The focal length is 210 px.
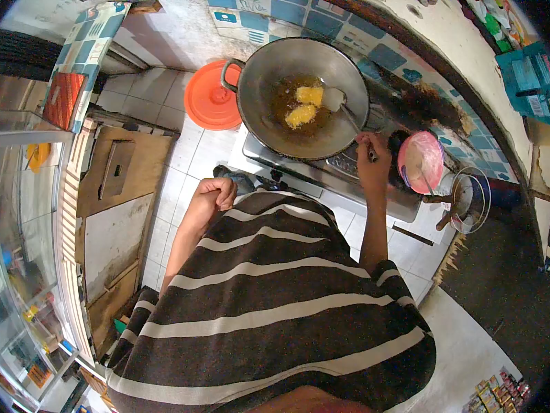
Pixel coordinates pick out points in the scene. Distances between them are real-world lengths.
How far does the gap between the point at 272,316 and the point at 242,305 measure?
0.037 m

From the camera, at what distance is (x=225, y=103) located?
3.052 ft

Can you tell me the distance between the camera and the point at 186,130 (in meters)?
1.302

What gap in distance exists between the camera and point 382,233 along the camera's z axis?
0.388 meters

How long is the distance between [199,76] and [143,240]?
115.9cm

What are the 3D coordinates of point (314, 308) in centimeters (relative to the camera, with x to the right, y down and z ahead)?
(4.4, 11.2, 20.9)

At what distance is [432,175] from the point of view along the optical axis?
0.615m

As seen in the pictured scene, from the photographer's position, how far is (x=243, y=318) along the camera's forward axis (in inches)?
7.90

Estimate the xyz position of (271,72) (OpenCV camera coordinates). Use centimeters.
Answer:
(-0.7, -40.2, 53.9)

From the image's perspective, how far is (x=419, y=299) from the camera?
1.708 meters

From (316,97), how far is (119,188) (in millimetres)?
926

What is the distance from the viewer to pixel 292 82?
0.569 m

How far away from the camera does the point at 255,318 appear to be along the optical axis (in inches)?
7.88

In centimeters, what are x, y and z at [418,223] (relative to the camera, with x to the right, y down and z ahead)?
(73.2, 8.4, 89.3)

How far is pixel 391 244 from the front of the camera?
144.6 cm
